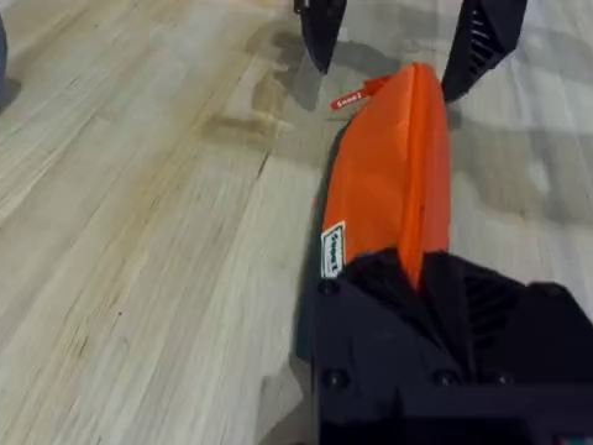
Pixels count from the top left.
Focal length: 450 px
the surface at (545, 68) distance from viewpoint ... 0.514 meters.
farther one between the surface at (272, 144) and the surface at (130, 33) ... The surface at (130, 33).
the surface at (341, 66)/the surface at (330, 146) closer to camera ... The surface at (330, 146).
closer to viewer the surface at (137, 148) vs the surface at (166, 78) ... The surface at (137, 148).
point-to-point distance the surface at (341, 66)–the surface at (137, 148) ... 0.221 meters.
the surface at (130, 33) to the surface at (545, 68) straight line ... 0.450 meters.
